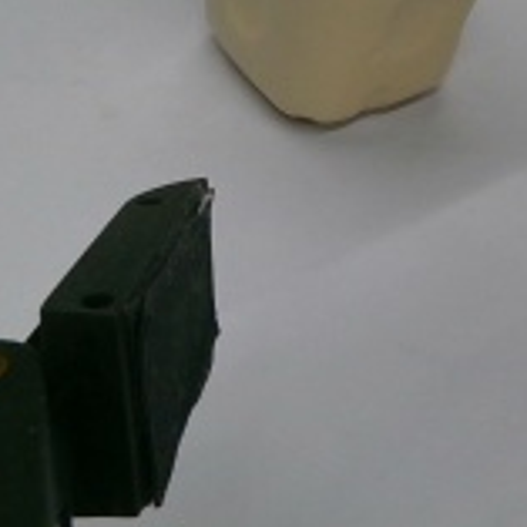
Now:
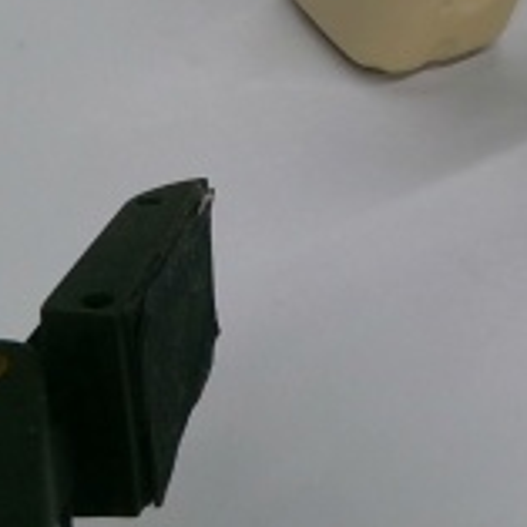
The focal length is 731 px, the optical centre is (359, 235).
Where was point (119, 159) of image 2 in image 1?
[14, 228]
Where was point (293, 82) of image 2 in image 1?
[216, 135]
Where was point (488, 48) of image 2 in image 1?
[429, 94]
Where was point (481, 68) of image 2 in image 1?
[423, 116]
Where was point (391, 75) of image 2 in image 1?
[323, 125]
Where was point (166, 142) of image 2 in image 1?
[69, 207]
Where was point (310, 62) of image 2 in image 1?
[236, 112]
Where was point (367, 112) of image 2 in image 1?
[296, 166]
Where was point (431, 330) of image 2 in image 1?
[358, 415]
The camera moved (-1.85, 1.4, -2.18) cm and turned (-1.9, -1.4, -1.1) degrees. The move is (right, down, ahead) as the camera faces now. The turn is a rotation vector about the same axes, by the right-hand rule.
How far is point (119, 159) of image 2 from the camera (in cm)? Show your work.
In image 1: (14, 228)
Lens distortion: small
Corrected for the turn = (14, 228) rotated by (1.9, 1.4, 1.1) degrees = (36, 198)
Shift in x = 36 - 119 = -83 px
Pixels from centre = 36 - 359 = -323 px
Depth = (focal length * move right - pixels from centre * move ahead) / shift = (731 * (-1.85) - (-323) * (-2.18)) / (-83) = (-1352.35 - 704.14) / (-83) = -2056.49 / (-83) = 24.8 cm
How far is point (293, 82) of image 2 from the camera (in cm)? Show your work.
In image 1: (216, 135)
Lens distortion: small
Corrected for the turn = (216, 135) rotated by (1.9, 1.4, 1.1) degrees = (236, 108)
Shift in x = 236 - 293 = -57 px
Pixels from centre = 236 - 359 = -123 px
Depth = (focal length * move right - pixels from centre * move ahead) / shift = (731 * (-1.85) - (-123) * (-2.18)) / (-57) = (-1352.35 - 268.14) / (-57) = -1620.49 / (-57) = 28.4 cm
